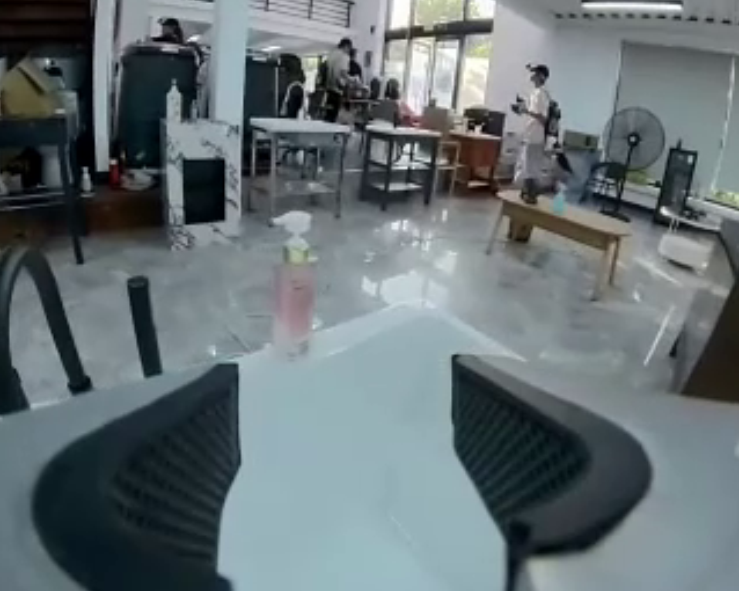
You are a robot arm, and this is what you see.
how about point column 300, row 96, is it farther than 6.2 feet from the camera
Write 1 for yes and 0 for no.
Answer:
1
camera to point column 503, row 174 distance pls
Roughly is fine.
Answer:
16 feet
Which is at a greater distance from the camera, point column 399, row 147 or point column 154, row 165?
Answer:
point column 399, row 147
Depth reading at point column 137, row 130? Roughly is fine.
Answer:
7 feet
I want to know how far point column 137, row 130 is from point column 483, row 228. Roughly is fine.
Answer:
10 feet
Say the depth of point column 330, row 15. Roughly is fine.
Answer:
16 feet
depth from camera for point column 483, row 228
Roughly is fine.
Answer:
11 feet
